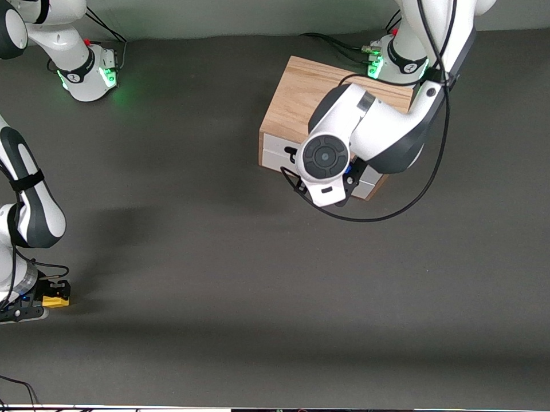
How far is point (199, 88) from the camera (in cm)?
125.4
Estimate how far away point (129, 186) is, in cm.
115.2
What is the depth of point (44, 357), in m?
0.98
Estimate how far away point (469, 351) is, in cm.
94.7
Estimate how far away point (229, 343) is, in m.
0.98
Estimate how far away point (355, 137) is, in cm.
59.7
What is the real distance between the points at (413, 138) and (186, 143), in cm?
76.3
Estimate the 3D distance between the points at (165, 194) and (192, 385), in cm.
53.5
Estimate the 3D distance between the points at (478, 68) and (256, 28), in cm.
75.9
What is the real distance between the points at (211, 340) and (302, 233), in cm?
38.6
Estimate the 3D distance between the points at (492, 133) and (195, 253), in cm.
98.8
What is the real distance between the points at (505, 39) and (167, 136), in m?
1.21
